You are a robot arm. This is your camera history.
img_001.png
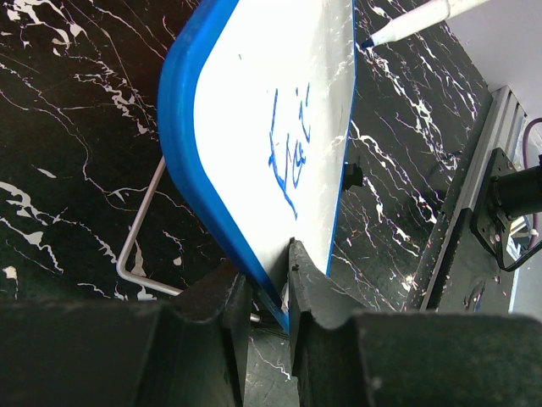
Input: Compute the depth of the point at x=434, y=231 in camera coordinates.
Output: 15.7 inches
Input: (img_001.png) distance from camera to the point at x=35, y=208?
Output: 7.5 inches
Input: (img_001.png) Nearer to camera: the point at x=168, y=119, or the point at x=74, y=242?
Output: the point at x=168, y=119
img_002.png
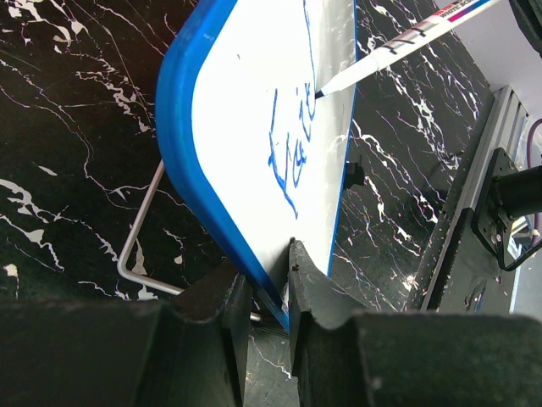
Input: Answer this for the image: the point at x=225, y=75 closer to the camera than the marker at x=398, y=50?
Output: yes
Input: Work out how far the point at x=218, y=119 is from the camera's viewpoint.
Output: 3.1 inches
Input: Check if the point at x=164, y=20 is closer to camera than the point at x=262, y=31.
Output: no
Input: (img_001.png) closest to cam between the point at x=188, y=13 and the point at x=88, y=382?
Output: the point at x=88, y=382
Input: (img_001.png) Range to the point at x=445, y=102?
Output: 19.8 inches
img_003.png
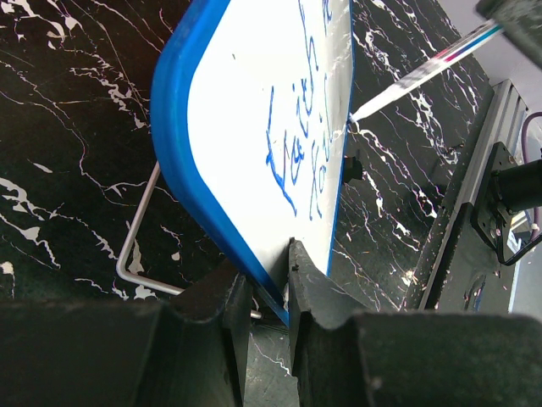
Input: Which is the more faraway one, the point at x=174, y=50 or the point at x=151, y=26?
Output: the point at x=151, y=26
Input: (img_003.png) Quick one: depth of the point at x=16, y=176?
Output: 7.3 inches
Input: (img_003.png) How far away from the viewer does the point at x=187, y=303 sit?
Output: 2.9 inches
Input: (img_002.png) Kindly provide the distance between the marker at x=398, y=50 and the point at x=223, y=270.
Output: 5.3 inches
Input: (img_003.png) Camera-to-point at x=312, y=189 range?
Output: 7.2 inches
